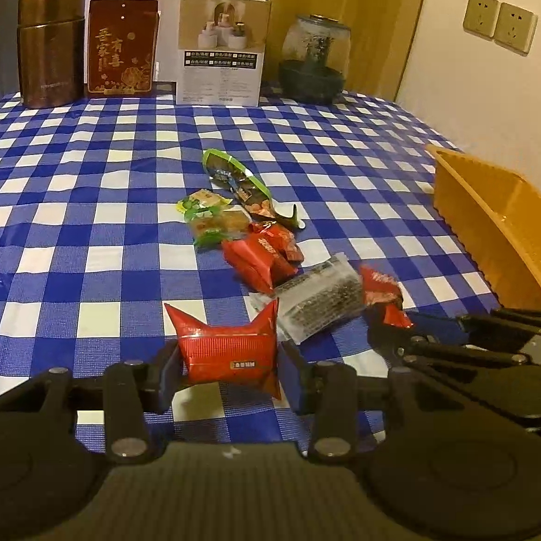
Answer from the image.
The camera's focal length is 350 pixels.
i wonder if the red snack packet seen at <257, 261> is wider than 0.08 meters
No.

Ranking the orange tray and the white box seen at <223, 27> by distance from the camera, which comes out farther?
The white box.

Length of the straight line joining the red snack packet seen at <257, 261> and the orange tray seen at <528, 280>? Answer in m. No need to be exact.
0.23 meters.

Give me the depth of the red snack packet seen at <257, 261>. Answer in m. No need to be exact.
0.22 meters.

